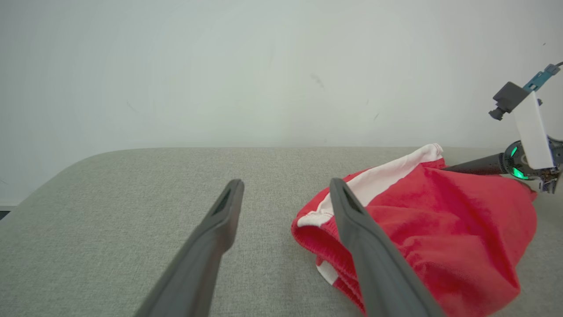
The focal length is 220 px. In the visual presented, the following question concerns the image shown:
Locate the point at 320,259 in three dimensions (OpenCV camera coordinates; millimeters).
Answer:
(34, 81, 190)

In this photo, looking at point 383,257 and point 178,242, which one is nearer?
point 383,257

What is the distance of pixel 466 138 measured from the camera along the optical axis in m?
0.612

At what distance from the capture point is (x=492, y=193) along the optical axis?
8.19 inches

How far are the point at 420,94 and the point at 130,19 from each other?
2.202ft

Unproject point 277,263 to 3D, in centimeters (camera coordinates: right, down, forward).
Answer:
(-0.4, 8.3, 18.9)

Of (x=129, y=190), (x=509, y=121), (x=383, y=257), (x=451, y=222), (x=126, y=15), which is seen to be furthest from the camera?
(x=509, y=121)

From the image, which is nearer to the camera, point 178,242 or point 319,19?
point 178,242

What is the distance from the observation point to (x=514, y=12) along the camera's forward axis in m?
0.444

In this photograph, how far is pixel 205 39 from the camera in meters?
0.440

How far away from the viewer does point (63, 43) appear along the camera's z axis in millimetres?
419

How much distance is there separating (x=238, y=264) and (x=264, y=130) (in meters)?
0.408

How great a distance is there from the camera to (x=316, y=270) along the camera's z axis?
0.184 metres

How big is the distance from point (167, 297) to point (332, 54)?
20.65 inches

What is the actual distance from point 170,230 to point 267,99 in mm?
381

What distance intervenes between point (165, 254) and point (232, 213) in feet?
0.497

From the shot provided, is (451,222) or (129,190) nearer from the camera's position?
(451,222)

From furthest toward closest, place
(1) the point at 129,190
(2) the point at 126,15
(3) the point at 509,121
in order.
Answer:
1. (3) the point at 509,121
2. (2) the point at 126,15
3. (1) the point at 129,190

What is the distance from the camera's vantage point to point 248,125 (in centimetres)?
54.1

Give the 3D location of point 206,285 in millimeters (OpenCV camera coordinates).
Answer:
(-23, 36, 65)

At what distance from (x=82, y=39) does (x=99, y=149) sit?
10.32 inches

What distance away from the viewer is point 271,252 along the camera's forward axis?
19.7 centimetres

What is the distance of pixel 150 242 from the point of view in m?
0.205
